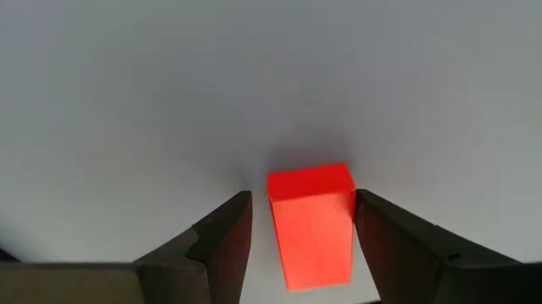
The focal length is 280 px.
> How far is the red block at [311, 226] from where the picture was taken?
Roughly 106 mm.
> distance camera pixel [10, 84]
Pixel [10, 84] sits about 87 mm away.
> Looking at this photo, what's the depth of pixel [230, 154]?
113 mm from the camera.
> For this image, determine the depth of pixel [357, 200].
98 mm.
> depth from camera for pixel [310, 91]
100 mm, roughly.
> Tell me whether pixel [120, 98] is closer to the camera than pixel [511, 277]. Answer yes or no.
no
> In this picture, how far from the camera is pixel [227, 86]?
Maybe 96 mm.
